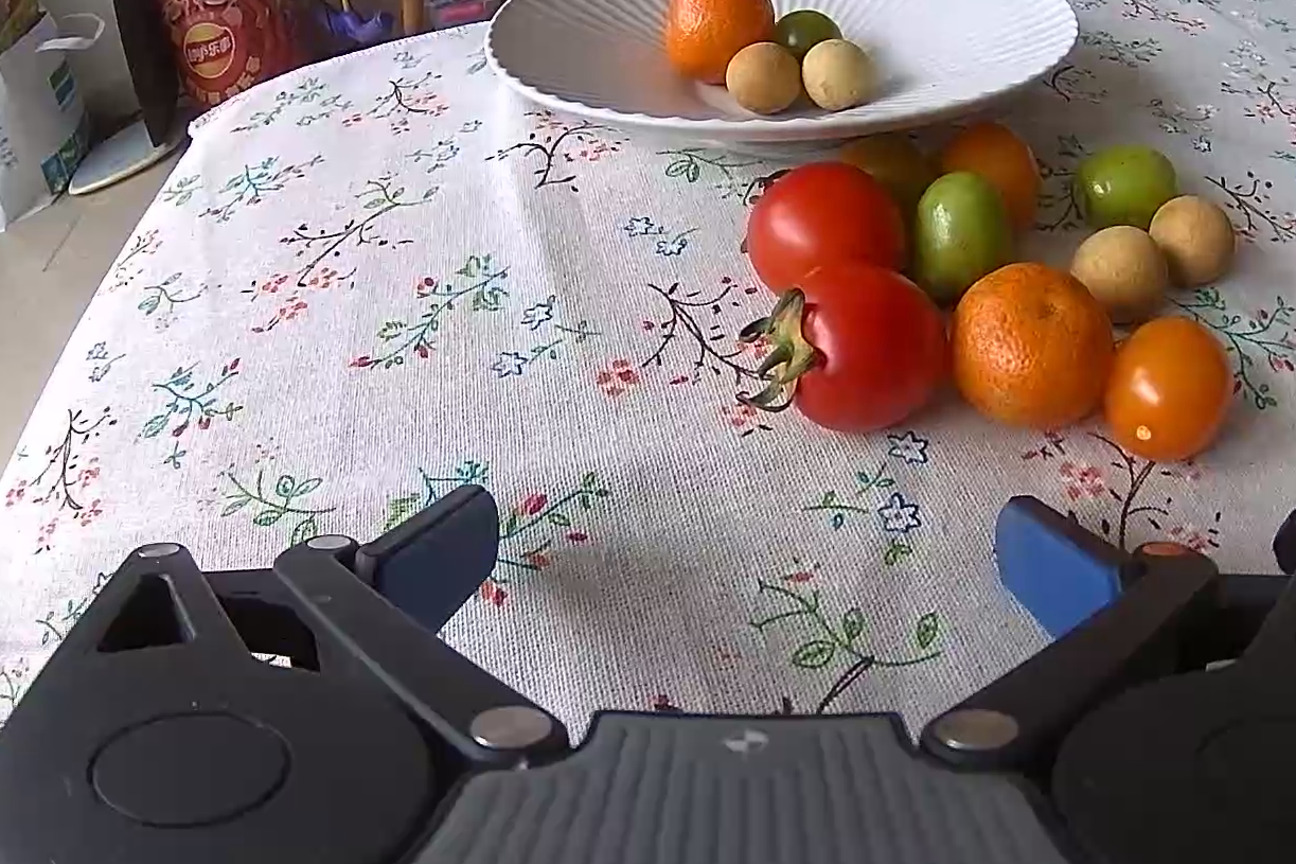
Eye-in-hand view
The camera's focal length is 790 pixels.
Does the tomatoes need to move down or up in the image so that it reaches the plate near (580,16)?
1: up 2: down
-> 1
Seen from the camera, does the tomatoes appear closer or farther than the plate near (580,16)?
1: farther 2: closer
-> 2
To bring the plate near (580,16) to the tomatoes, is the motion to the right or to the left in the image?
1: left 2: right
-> 2
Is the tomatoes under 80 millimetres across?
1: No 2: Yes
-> 2
